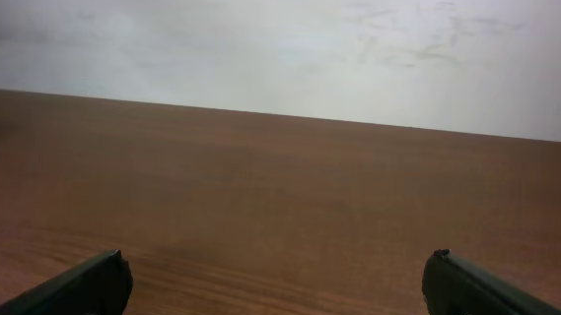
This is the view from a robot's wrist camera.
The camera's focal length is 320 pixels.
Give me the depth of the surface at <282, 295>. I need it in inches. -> About 11.4 inches from the camera.
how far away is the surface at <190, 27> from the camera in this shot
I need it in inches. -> Roughly 23.0 inches from the viewpoint.
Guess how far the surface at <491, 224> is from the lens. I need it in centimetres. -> Maybe 37.4 centimetres.
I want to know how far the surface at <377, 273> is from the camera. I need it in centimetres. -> Roughly 31.2 centimetres from the viewpoint.
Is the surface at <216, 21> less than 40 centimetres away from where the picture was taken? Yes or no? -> no
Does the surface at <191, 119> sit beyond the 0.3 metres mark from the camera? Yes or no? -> yes
